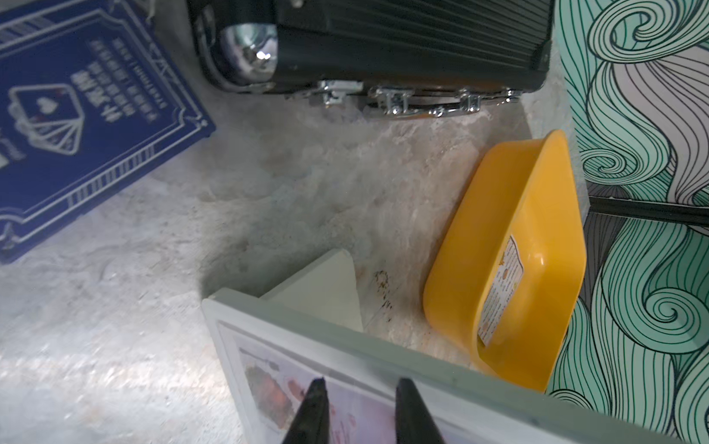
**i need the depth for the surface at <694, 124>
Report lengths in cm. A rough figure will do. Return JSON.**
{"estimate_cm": 49}

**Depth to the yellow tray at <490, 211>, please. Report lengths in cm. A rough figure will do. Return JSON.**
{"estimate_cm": 28}

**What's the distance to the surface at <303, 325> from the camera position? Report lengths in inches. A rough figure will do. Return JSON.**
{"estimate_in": 5}

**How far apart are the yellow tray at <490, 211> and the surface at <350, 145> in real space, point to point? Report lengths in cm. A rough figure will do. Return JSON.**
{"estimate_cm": 16}

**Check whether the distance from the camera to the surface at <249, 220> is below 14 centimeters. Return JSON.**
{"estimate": false}

